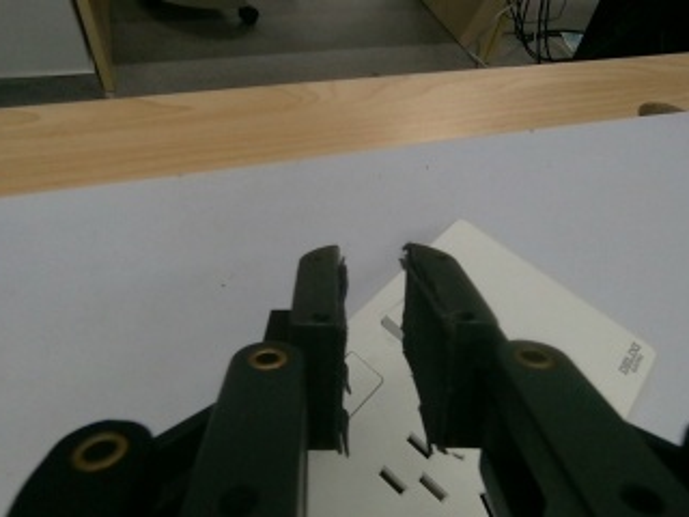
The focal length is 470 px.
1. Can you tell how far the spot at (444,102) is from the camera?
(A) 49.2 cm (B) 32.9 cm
B
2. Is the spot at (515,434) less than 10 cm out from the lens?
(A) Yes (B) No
A
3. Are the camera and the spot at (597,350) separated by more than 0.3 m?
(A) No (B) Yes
A
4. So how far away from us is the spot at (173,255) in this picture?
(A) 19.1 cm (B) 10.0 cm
A
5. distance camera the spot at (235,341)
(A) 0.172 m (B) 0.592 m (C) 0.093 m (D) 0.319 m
A
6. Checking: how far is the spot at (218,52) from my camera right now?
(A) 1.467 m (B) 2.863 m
A
